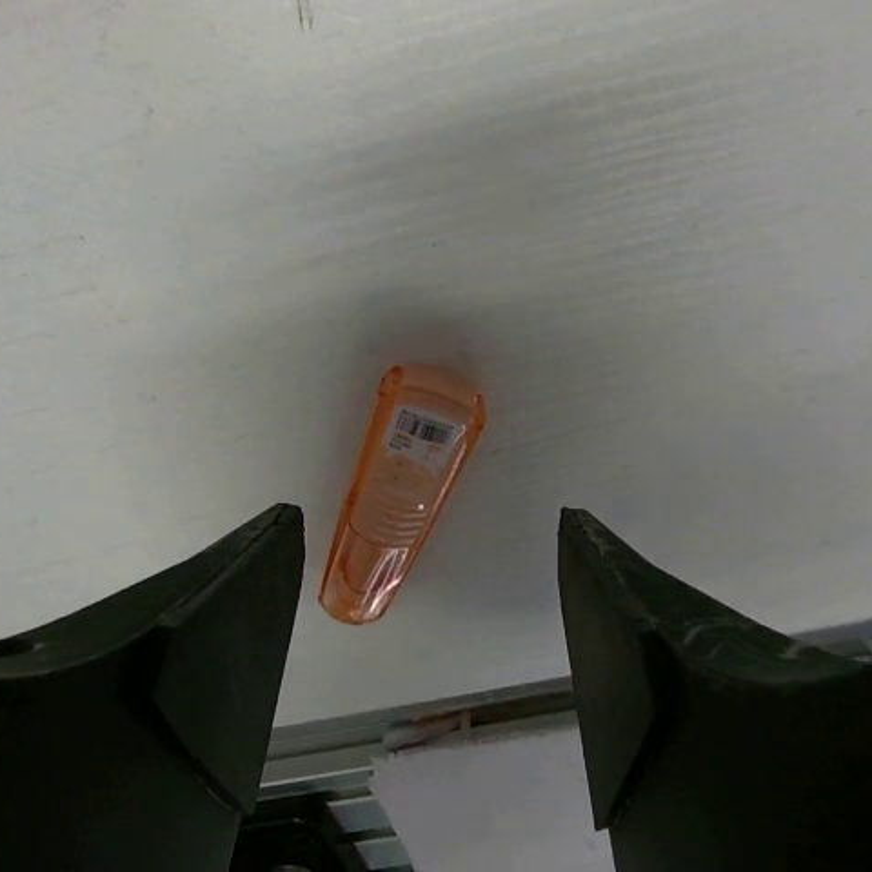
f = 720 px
Give a pixel on the orange translucent tube, and its distance along the optical axis in centimetres.
Answer: (x=402, y=495), 18cm
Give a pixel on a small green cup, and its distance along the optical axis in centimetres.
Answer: I don't see the small green cup anywhere in the frame.
